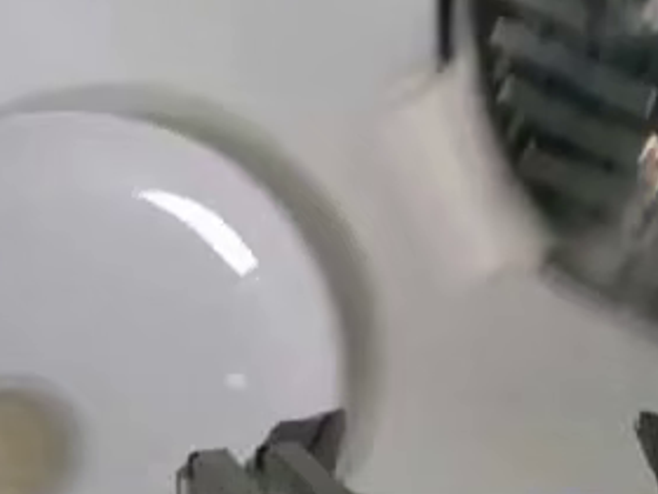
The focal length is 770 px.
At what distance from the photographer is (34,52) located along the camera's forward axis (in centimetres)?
50.0

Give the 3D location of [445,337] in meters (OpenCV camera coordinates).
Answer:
(0.079, 0.061, 0.514)

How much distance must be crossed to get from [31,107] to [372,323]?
9.80 inches

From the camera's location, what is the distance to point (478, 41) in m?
0.386

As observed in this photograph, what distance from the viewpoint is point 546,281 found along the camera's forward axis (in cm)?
50.6

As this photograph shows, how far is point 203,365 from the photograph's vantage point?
51.6 centimetres

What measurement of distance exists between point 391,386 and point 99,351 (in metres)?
0.187

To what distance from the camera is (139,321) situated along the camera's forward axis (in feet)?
1.688

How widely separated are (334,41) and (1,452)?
33.3 centimetres

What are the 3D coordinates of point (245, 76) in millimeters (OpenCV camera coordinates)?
(-50, -107, 498)

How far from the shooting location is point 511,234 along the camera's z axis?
0.503 meters

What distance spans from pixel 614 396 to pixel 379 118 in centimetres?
25.1

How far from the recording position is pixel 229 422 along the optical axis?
52.0 cm

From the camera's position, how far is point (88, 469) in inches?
20.78

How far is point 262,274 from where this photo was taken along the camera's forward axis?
0.504 meters

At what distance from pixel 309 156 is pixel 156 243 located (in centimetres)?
11.0

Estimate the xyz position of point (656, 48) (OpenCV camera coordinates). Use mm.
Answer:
(167, -102, 371)

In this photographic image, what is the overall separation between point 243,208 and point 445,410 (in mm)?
190
